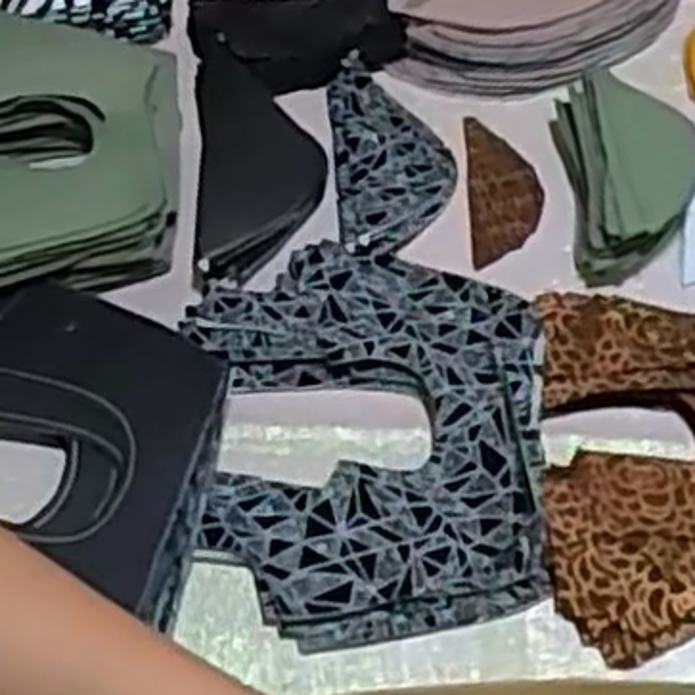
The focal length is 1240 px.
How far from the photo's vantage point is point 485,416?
2.053 feet

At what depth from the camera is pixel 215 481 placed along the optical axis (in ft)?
2.00

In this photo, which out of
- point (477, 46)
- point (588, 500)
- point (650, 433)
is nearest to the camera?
point (588, 500)

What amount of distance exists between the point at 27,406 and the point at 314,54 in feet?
0.94

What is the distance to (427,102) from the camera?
774 millimetres

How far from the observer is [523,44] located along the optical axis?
74.7cm

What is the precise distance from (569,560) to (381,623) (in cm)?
9.4

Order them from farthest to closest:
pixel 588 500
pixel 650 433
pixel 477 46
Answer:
1. pixel 477 46
2. pixel 650 433
3. pixel 588 500

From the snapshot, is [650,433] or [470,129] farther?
[470,129]

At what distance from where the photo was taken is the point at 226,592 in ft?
2.01

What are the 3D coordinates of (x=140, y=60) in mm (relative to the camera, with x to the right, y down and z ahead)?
(-120, -167, 706)

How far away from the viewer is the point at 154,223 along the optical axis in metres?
0.66

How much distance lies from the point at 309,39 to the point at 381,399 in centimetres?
24.2

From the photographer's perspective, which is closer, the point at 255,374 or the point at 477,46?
the point at 255,374

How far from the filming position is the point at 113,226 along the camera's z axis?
0.64m

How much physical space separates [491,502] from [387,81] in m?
0.29

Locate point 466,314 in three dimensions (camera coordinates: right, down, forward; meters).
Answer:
(0.062, -0.018, 0.658)

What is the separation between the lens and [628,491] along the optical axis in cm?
61.7

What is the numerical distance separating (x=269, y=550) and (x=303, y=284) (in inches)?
5.80

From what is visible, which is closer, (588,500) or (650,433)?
(588,500)

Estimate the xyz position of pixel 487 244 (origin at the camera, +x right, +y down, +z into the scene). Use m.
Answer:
(0.079, -0.060, 0.711)

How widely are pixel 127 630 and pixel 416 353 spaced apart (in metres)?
0.28

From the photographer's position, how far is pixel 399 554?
0.59 metres
